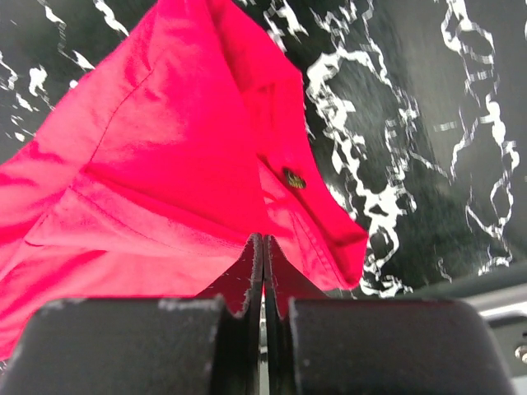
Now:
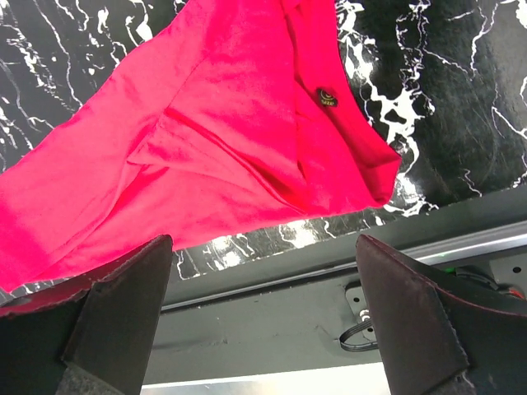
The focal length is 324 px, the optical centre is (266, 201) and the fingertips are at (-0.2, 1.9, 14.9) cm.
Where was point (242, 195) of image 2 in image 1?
[201, 271]
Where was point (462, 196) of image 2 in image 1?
[434, 280]
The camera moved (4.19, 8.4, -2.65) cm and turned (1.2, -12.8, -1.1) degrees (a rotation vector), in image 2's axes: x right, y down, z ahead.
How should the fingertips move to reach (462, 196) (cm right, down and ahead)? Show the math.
Same point in image 1: (434, 280)
Lens distortion: small
Corrected for the turn = (434, 280) rotated by (-1.2, 12.8, 1.1) degrees = (539, 305)
Shift in y = 305 - 196 = 109 px
Pixels from centre = 305 - 201 = 104 px
Depth = (focal length * move down - pixels from centre * move ahead) / shift = (324 * 8.4 - 104 * (-2.65)) / 109 = (2721.6 - (-275.6)) / 109 = 2997.2 / 109 = 27.5 cm
Right of the camera: about 16.8 cm
Down from the camera: about -0.4 cm
Offset = (right, down, depth) - fingertips = (16.8, -0.4, 27.5) - (-0.2, 1.9, 14.9) = (17.0, -2.3, 12.6) cm
Would closing now pinch that exact spot? no
